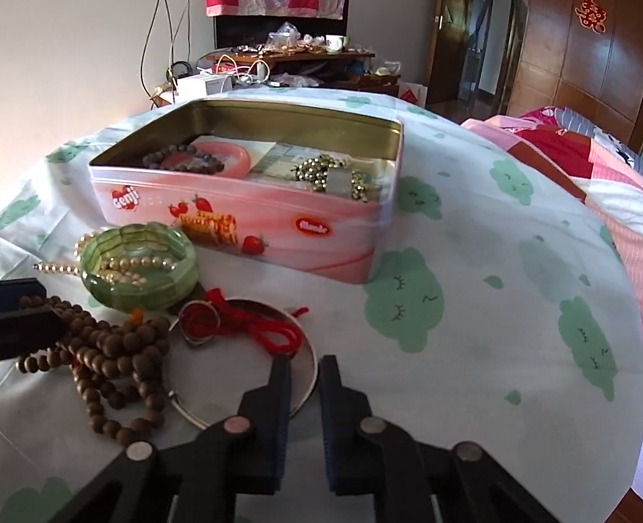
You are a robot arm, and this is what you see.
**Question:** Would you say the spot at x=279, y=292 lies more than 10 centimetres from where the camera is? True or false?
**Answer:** True.

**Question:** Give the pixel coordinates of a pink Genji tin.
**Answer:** x=249, y=221

